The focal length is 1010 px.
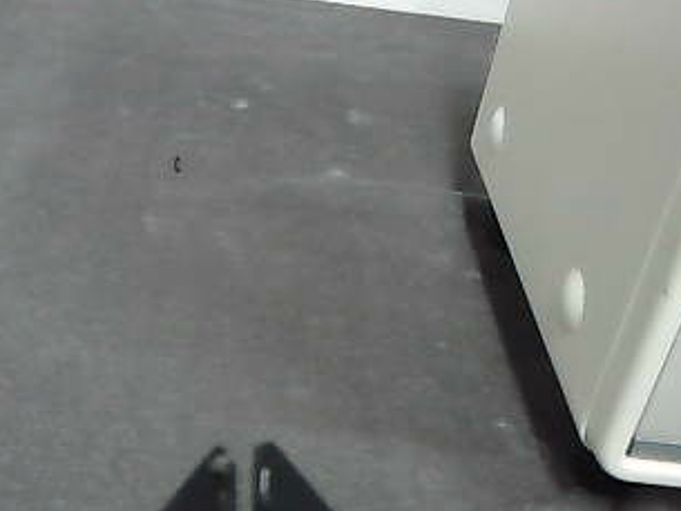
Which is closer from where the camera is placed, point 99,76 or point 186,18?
point 99,76

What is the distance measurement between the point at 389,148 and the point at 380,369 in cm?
18.5

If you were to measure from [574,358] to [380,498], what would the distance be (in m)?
0.072

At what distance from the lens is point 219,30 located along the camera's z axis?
628mm

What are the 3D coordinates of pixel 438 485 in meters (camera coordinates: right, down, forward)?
(0.029, 0.070, 0.314)

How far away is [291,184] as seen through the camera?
1.528 feet

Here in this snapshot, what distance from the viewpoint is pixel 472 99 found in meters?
0.591

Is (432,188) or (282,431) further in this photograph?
(432,188)

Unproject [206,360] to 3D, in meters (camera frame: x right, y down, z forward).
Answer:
(-0.046, 0.036, 0.345)

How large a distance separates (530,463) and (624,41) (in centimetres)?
13.3

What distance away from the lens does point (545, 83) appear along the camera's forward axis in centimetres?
37.1

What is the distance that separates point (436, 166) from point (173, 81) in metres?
0.153

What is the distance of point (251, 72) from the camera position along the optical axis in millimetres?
577

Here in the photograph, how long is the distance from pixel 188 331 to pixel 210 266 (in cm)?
4.5

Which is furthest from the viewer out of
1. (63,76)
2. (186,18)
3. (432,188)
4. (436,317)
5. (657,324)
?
(186,18)

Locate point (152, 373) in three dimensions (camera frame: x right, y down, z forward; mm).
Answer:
(-62, 39, 333)

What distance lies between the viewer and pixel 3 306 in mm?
349

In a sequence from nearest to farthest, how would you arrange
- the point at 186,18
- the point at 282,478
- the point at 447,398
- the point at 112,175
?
the point at 282,478, the point at 447,398, the point at 112,175, the point at 186,18

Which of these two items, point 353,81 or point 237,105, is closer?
point 237,105

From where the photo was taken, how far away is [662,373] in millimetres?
279

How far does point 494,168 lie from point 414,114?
0.474ft

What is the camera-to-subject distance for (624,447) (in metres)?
0.293

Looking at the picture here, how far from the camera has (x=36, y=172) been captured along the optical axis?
0.435 m
